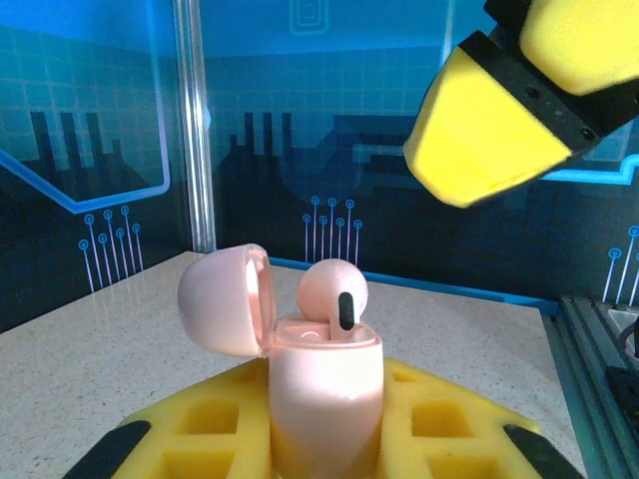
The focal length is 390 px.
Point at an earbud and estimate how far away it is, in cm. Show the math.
Pixel: (331, 296)
Edges: (320, 321), (349, 263)
Size in pixels = √((349 − 320)² + (321 − 263)²) = 65 px
Real size ≈ 1.4 cm
Distance from the camera = focal length × real size / size in pixels = 390 × 1.4 / 65 = 8.4 cm
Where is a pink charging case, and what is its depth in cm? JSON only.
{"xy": [324, 379], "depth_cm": 6.7}
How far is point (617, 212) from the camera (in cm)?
59.1
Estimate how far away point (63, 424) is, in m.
0.38
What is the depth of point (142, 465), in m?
0.06
